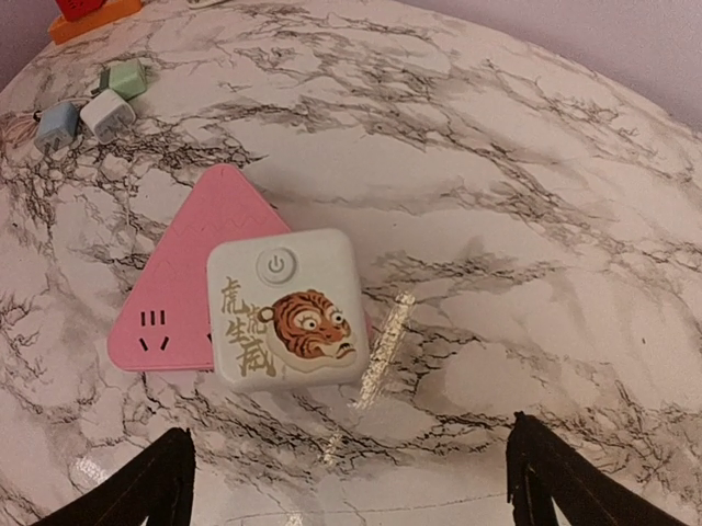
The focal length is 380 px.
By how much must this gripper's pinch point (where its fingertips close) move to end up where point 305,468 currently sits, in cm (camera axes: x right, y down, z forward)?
(-2.1, 6.2, 9.2)

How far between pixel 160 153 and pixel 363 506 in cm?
29.6

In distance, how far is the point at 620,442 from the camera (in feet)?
0.581

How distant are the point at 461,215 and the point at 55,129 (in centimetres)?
37.0

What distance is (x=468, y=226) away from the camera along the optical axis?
0.244 meters

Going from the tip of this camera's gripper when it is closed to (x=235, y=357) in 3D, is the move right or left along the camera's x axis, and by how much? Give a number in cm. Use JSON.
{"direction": "left", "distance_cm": 3.9}

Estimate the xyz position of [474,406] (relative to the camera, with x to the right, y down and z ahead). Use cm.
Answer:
(7.5, 8.3, 19.6)

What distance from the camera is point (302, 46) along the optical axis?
336mm

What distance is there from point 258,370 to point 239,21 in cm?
40.7

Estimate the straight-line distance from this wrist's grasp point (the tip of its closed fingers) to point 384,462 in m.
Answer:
0.111

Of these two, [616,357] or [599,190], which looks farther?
[599,190]

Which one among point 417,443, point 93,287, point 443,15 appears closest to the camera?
point 417,443

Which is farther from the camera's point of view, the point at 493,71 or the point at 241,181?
the point at 493,71

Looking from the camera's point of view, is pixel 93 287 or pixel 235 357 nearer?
pixel 235 357

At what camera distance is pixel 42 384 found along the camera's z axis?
20.4cm

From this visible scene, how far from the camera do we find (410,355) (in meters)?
0.211

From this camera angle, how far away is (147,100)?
0.316 m

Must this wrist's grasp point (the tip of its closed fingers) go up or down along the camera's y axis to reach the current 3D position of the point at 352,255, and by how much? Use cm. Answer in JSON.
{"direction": "up", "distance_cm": 5.3}

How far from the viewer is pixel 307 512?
0.573 ft

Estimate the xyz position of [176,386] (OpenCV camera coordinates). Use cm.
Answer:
(-10.0, 7.6, 20.6)

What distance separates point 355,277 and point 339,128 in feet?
0.607

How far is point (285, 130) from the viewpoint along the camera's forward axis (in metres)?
0.285

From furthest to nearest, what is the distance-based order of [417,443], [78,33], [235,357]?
1. [78,33]
2. [417,443]
3. [235,357]

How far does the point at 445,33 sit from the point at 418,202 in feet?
0.746

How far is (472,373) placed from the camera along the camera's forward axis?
0.670 feet

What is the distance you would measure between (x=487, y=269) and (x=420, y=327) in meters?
0.059

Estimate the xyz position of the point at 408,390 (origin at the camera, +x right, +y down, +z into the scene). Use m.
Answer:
(0.037, 0.073, 0.202)
